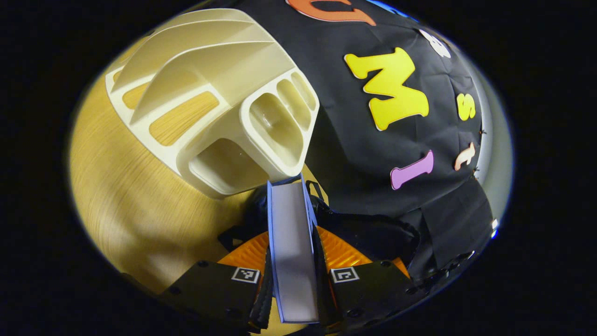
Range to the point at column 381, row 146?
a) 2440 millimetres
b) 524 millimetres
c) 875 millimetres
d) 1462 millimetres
b
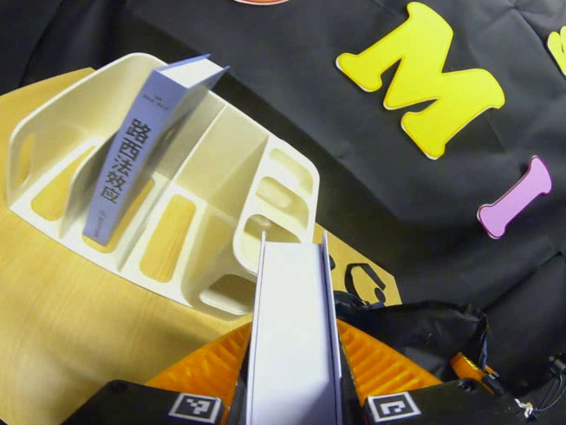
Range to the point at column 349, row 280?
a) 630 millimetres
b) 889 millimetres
a
